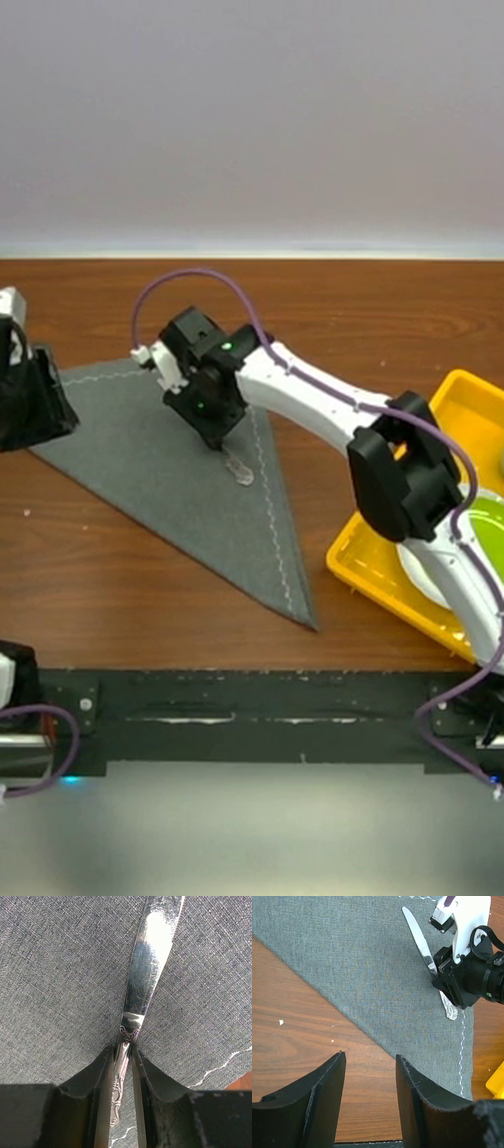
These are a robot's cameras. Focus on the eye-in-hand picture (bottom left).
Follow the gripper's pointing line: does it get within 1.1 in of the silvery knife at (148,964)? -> No.
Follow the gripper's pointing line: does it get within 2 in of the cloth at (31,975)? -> No.
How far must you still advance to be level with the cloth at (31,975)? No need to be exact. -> Approx. 0.02 m.
